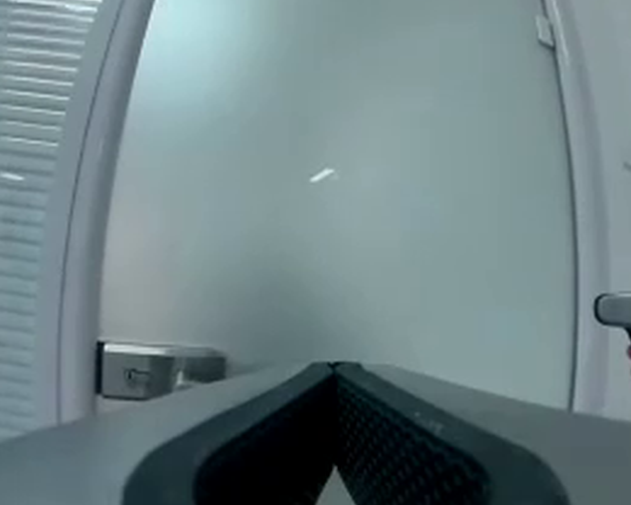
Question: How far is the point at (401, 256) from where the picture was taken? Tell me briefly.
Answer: Estimated at 56.5 cm.

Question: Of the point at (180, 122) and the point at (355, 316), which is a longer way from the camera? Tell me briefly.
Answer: Looks like the point at (355, 316).

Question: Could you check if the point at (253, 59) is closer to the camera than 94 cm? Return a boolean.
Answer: true

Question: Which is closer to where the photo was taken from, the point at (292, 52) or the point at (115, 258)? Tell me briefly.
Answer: It's the point at (115, 258).

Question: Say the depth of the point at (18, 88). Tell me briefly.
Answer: About 37.2 cm.

